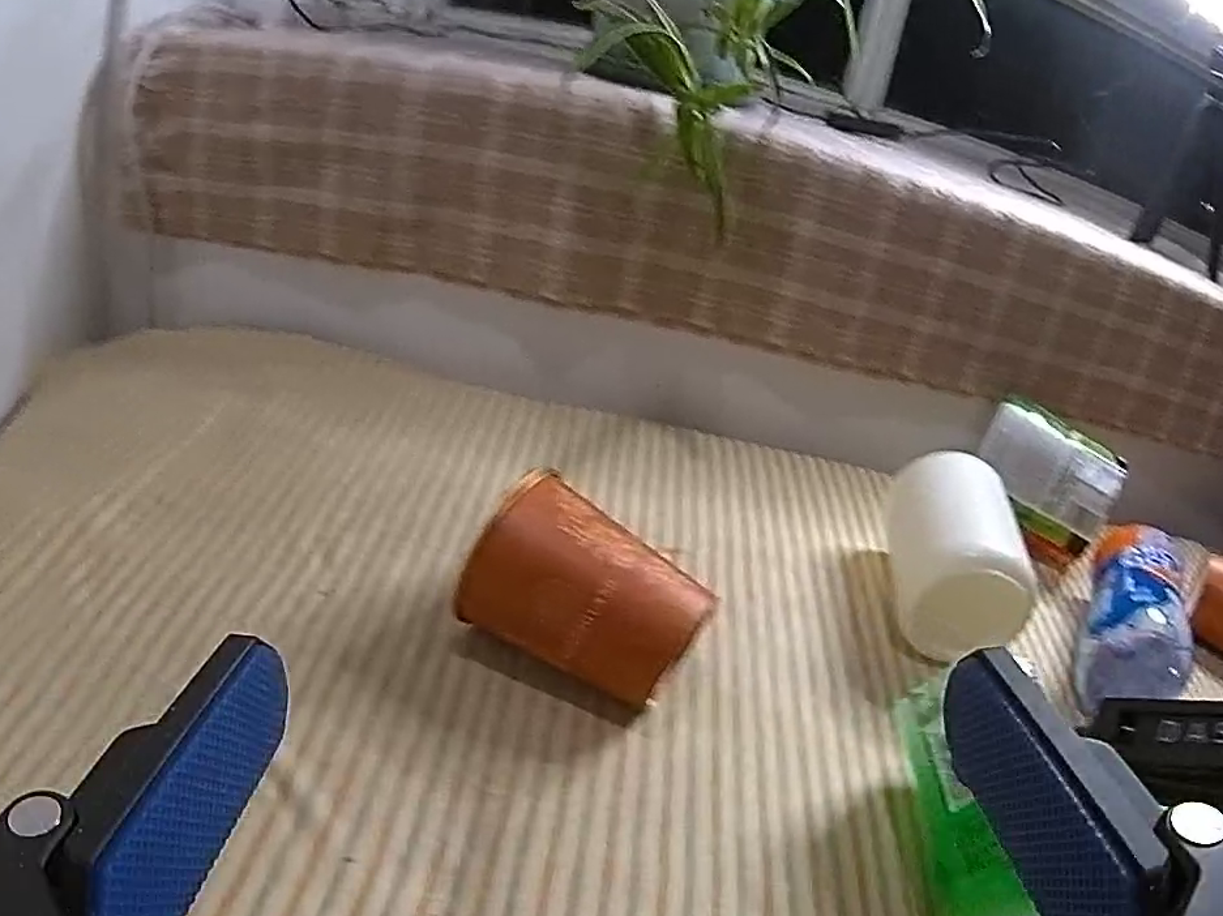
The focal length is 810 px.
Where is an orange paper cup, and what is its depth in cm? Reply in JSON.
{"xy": [556, 577], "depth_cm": 29.4}
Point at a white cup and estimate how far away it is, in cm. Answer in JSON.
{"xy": [956, 547], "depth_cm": 34.7}
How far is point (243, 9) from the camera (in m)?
0.557
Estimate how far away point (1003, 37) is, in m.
1.108
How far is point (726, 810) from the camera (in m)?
0.273
